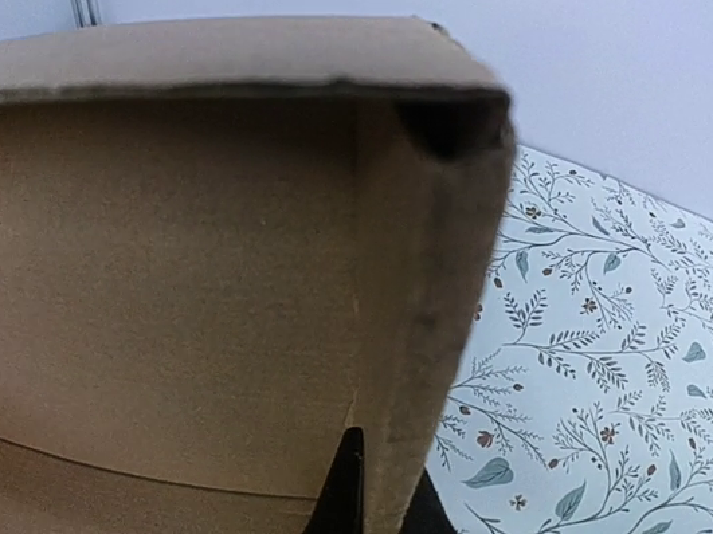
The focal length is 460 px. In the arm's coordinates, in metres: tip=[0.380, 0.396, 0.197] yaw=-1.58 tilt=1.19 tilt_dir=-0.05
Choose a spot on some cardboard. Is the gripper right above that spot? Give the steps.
Cardboard: at (171, 366)
Where the gripper would land: (345, 516)
Gap right in the picture ≈ -0.062 m
Gap up in the picture ≈ 0.028 m
Picture right, in the arm's axes = (cos(yaw), sin(yaw)) = (cos(-1.58), sin(-1.58)) = (-0.009, -1.000)
Picture up, in the arm's axes = (-sin(yaw), cos(yaw)) = (1.000, -0.009)
Move = gap right * picture right + gap up * picture up = -0.062 * (-0.009, -1.000) + 0.028 * (1.000, -0.009) = (0.029, 0.062) m
Goal = tip + move = (0.380, 0.396) + (0.029, 0.062) = (0.409, 0.458) m
Length of the move = sqrt(0.029^2 + 0.062^2) = 0.068 m
Lined up (within 0.02 m)? 0.068 >= 0.02, so no
